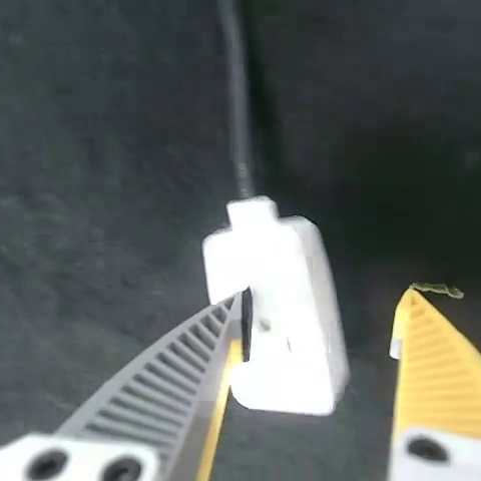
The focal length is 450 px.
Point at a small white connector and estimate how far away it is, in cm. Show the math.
Location: (297, 370)
Edge pixels: (254, 197), (293, 411)
Span in pixels = sqrt((293 - 254)^2 + (411 - 197)^2) = 218 px
Actual span ≈ 6.3 cm
Distance from the camera = focal length * actual span / span in pixels = 450 * 6.3 / 218 = 13.0 cm
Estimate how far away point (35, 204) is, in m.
0.16
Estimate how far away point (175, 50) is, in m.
0.14
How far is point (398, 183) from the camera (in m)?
0.13
